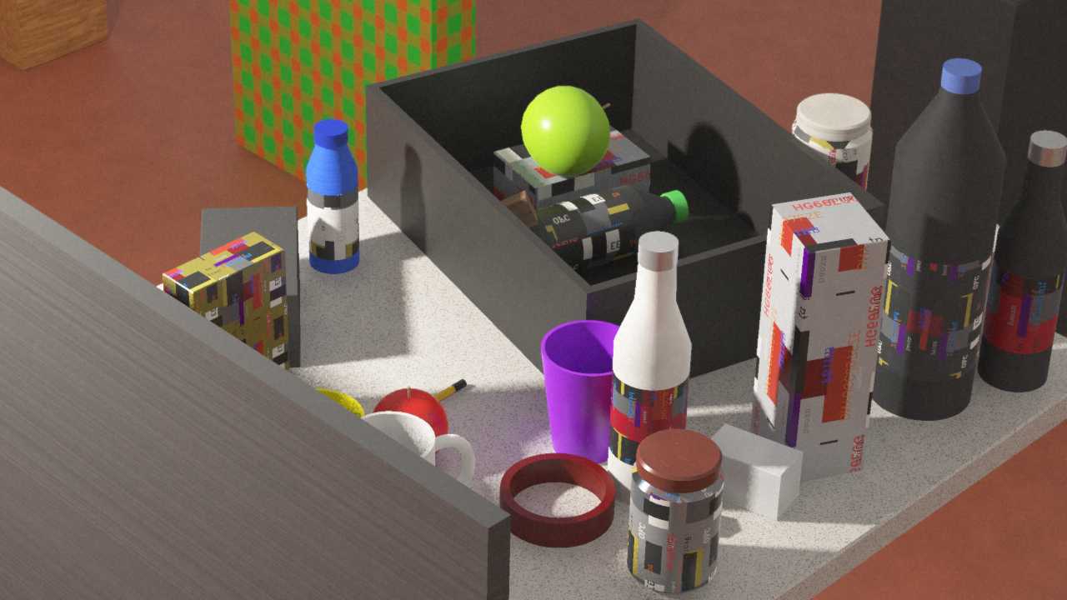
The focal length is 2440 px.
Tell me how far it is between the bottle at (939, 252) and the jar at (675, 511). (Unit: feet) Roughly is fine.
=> I'd say 1 foot.
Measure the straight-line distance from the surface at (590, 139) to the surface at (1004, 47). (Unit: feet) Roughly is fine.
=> Estimated: 4 feet.
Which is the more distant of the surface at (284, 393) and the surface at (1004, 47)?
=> That's the surface at (1004, 47).
